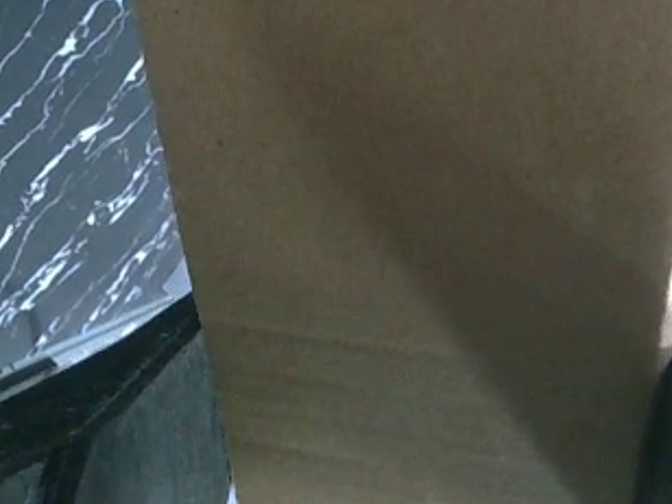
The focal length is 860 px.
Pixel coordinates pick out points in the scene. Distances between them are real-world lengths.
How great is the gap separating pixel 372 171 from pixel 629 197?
28 mm

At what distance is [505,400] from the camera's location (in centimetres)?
11.0

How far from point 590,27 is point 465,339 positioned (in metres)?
0.043

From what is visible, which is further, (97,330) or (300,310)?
(97,330)

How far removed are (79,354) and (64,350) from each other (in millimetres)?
47

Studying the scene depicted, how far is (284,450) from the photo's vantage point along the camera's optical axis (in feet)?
0.410

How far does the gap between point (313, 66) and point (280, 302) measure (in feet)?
0.107

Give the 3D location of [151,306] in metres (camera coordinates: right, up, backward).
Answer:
(-0.166, -0.048, -0.813)

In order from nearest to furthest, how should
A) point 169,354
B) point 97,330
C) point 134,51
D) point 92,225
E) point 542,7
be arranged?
1. point 542,7
2. point 169,354
3. point 134,51
4. point 92,225
5. point 97,330

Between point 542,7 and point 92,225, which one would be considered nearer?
point 542,7

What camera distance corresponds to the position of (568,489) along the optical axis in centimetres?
11.7

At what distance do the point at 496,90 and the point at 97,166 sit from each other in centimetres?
39.7

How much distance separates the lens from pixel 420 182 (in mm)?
95

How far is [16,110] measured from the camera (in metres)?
0.346

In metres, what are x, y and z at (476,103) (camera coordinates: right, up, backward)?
(0.015, 0.015, -0.087)

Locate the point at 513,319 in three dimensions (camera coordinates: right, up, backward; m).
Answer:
(0.021, -0.008, -0.102)

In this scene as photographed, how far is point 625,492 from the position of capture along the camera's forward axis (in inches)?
4.20

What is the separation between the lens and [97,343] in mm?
754

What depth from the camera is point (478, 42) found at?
0.084m

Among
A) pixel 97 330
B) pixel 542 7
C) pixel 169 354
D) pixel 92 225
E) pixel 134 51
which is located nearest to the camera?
pixel 542 7

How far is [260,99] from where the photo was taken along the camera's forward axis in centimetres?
9.4

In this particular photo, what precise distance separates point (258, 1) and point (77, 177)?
378mm

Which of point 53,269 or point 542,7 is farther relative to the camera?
point 53,269
